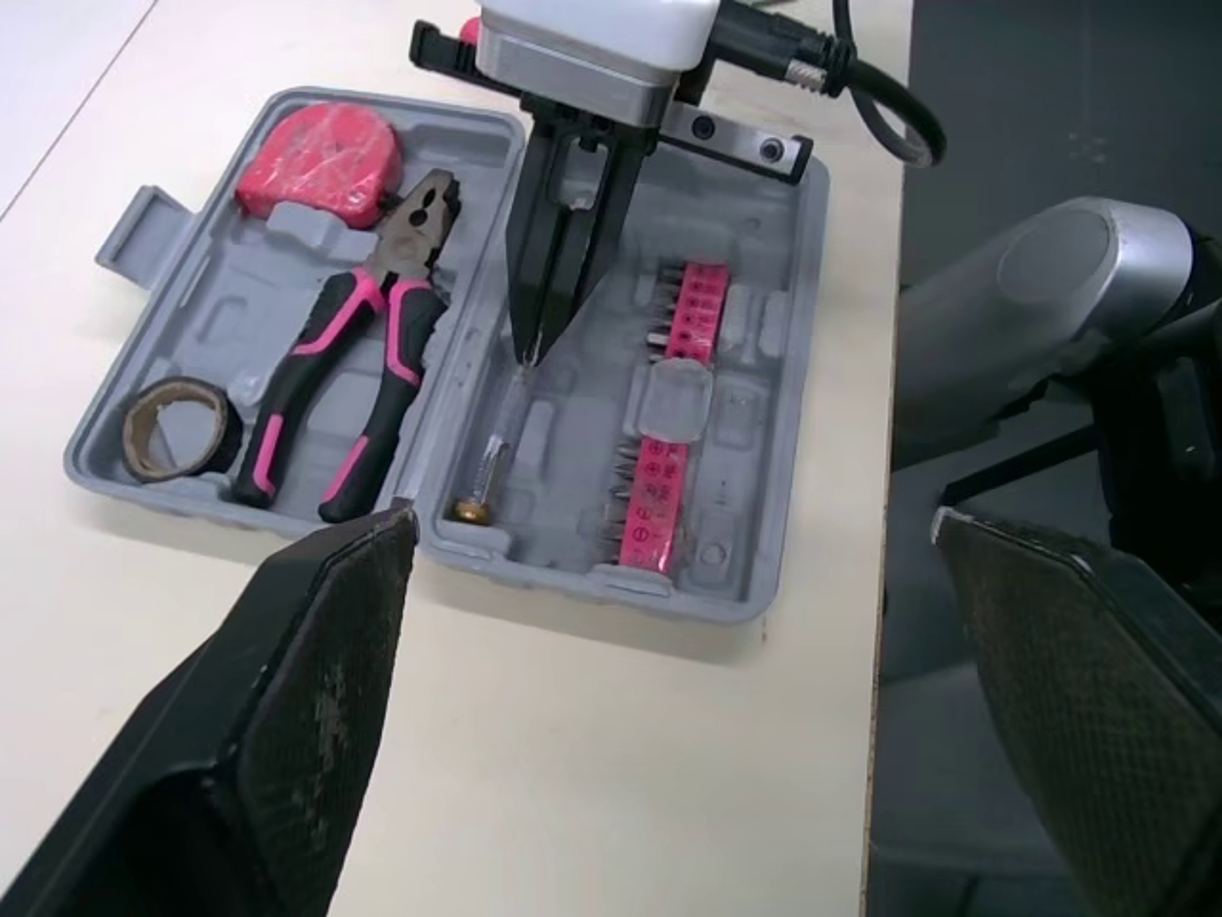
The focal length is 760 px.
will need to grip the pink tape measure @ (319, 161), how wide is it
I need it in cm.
6.0 centimetres
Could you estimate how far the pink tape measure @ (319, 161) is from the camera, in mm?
311 millimetres
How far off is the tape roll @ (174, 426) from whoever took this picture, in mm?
271 millimetres
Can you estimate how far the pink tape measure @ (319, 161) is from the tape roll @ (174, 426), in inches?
4.9 inches
